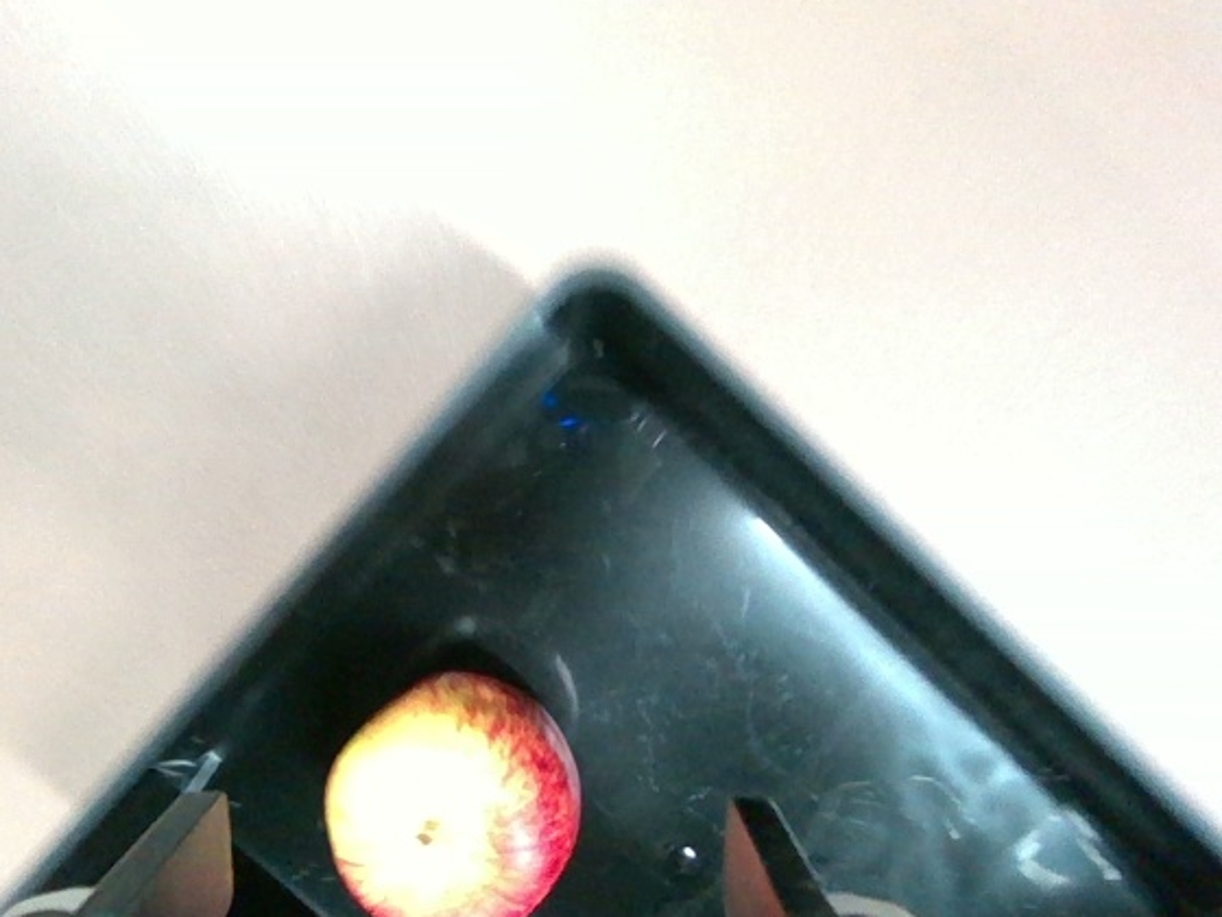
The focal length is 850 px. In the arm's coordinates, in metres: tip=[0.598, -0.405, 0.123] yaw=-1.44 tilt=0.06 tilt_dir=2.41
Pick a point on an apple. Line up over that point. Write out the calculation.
Apple: at (450, 806)
Where the gripper would land: (508, 704)
Gap right in the image ≈ -0.014 m
Gap up in the image ≈ -0.019 m
Image right, in the arm's axes = (cos(yaw), sin(yaw)) = (cos(-1.44), sin(-1.44)) = (0.130, -0.991)
Image up, in the arm's axes = (-sin(yaw), cos(yaw)) = (0.991, 0.130)
Move = gap right · image right + gap up · image up = -0.014 · (0.130, -0.991) + (-0.019) · (0.991, 0.130) = (-0.021, 0.011) m
Goal = tip + move = (0.598, -0.405) + (-0.021, 0.011) = (0.577, -0.394) m
Length of the move = √((-0.021)² + 0.011²) = 0.024 m
Lined up to begin with (within 0.02 m)? 0.024 ≥ 0.02, so no
